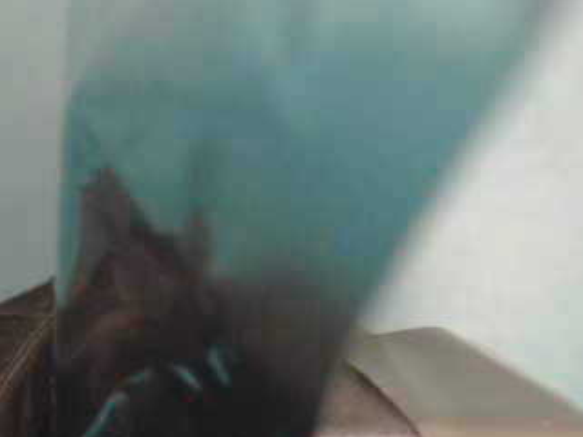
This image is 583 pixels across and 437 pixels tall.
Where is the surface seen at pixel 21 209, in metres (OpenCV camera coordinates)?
(-0.043, -0.002, 0.183)

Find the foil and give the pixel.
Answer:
(240, 92)

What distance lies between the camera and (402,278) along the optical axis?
0.20 m

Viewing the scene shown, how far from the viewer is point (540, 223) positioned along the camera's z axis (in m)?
0.20

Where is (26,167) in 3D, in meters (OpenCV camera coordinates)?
(-0.043, -0.008, 0.187)

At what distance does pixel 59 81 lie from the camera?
0.647ft

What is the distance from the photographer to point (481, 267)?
0.652 ft

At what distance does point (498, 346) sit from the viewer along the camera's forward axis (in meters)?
0.19

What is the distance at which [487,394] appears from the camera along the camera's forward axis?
101 millimetres

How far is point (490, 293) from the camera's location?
0.644 ft

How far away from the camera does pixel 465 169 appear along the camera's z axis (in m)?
0.21
